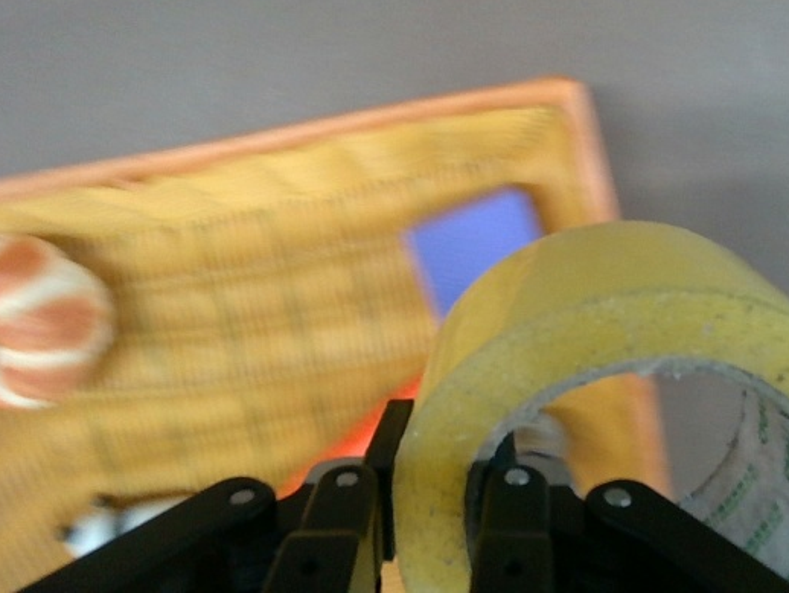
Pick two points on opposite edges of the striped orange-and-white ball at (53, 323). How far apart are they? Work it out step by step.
Physical span ≈ 8.9 cm
Endpoints: (53, 246), (53, 403)
Apparent span = 403 − 246 = 157 px
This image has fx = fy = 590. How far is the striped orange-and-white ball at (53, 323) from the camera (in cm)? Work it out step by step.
Depth = focal length × physical span / apparent span = 590 × 8.9 / 157 = 33.4 cm
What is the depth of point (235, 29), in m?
0.341
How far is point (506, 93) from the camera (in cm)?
29.5
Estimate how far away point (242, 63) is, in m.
0.344
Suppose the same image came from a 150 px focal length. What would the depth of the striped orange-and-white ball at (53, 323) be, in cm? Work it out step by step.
Depth = focal length × physical span / apparent span = 150 × 8.9 / 157 = 8.5 cm
